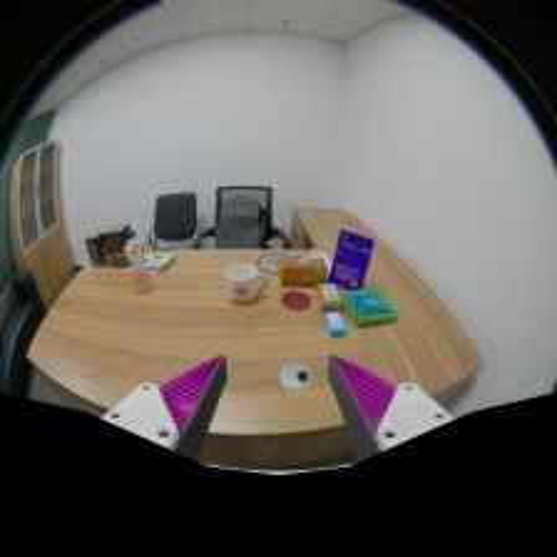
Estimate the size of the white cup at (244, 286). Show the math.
Real span ≈ 11.8 cm
Opposite edges: (227, 269), (255, 297)
Apparent span = √((255 - 227)² + (297 - 269)²) = 40 px
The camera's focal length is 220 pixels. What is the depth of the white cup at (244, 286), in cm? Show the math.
Distance = focal length × real span / apparent span = 220 × 11.8 / 40 = 64.9 cm
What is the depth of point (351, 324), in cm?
58.5
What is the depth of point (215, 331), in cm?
52.9
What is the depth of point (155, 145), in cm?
144.5
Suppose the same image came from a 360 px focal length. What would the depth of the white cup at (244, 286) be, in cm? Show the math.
Distance = focal length × real span / apparent span = 360 × 11.8 / 40 = 106.2 cm
